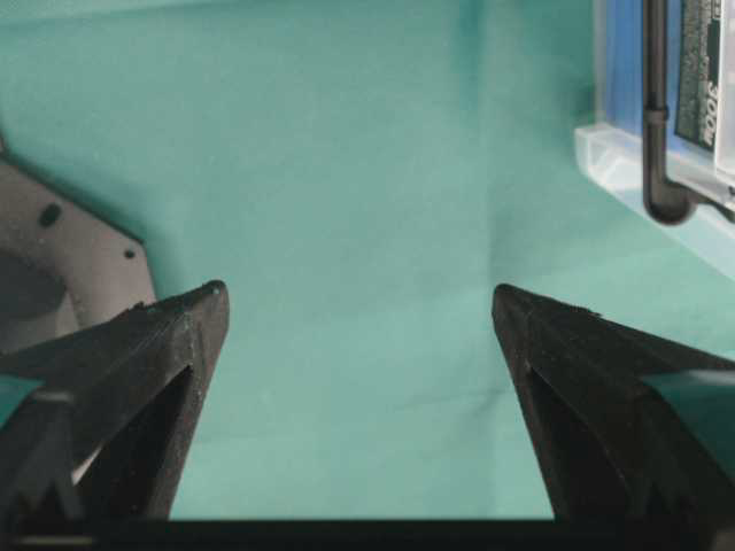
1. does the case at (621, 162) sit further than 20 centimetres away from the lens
yes
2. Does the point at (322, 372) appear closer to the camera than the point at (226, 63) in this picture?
no
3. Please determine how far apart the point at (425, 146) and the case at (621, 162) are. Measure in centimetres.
10.0 centimetres
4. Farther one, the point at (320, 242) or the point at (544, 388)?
the point at (320, 242)
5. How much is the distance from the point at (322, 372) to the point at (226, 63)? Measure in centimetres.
18.5 centimetres
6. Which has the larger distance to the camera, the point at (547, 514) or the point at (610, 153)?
the point at (547, 514)
